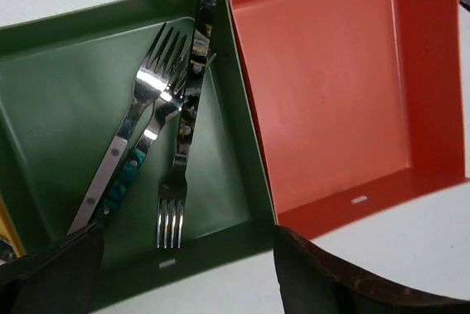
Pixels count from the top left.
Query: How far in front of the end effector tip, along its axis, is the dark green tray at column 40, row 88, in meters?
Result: 0.144 m
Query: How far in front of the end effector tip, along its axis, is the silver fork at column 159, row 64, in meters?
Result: 0.171 m
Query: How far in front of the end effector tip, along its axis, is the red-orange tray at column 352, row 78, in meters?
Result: 0.200 m
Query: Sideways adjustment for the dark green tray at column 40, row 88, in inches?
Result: left 4.7 in
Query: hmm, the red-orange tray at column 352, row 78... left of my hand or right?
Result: right
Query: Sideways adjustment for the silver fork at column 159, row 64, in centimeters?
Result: left 2.8 cm
